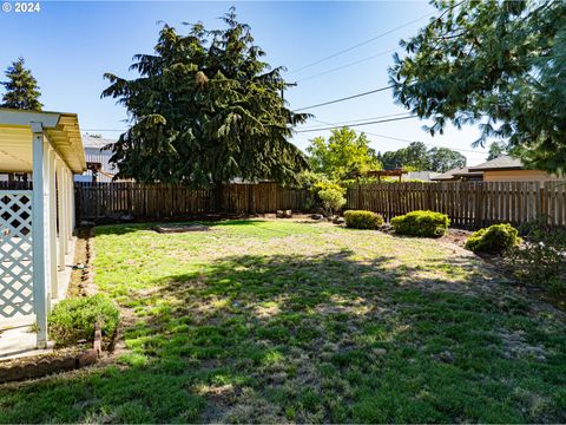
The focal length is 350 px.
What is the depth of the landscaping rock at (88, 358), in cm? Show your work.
Edge pixels: (77, 358), (99, 358)
True span ≈ 17.7 cm
Span in pixels = 99 - 77 = 22 px
Depth = focal length × true span / span in pixels = 350 × 17.7 / 22 = 281.6 cm
